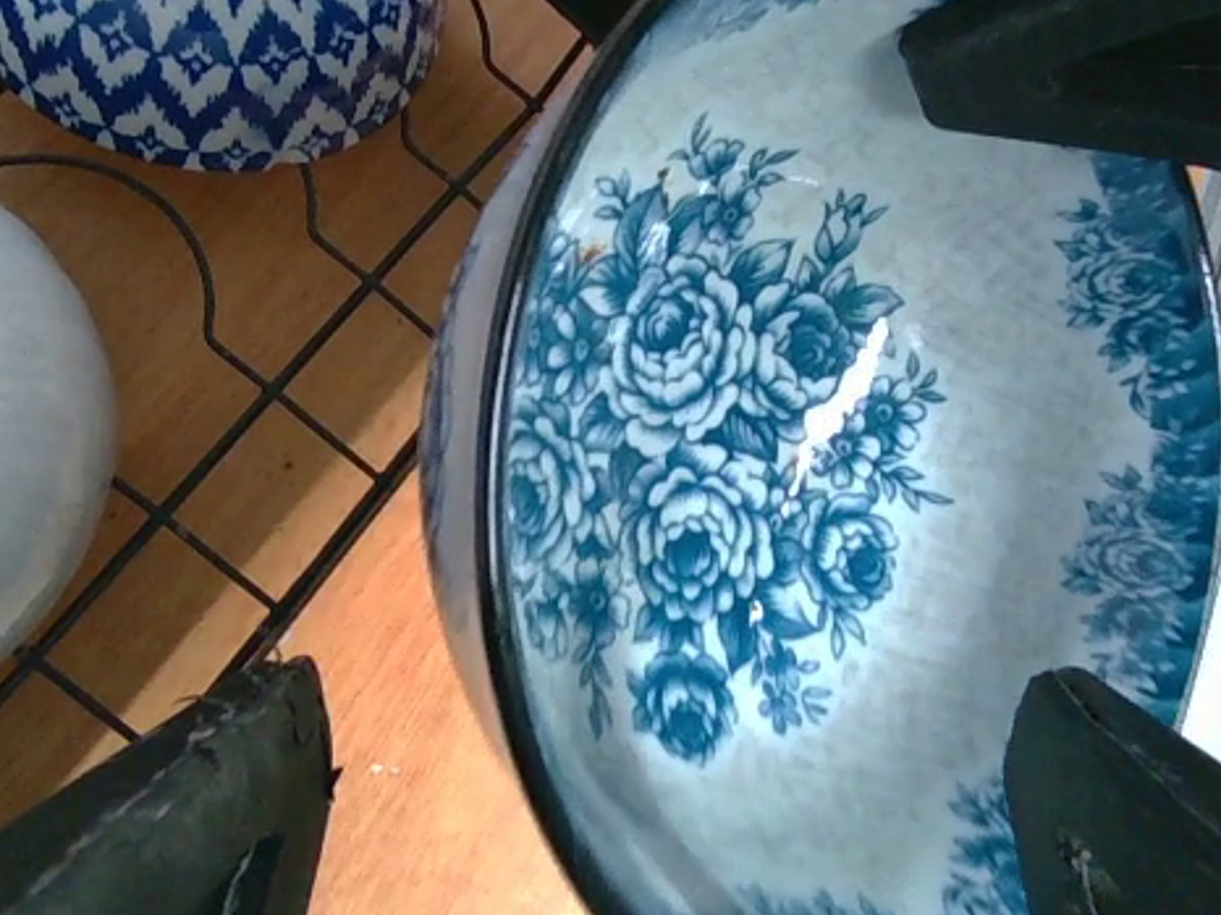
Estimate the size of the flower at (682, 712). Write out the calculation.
Physical size ≈ 1.3 cm
Endpoints: (682, 654), (682, 759)
Size in the image = 759 - 654 = 105 px
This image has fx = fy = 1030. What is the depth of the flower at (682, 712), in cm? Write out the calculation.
Distance = focal length * physical size / size in the image = 1030 * 1.3 / 105 = 12.8 cm
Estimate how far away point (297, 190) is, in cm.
27.0
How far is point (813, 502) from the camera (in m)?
0.154
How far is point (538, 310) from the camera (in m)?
0.122
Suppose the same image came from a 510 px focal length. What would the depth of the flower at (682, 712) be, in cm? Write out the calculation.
Distance = focal length * physical size / size in the image = 510 * 1.3 / 105 = 6.3 cm
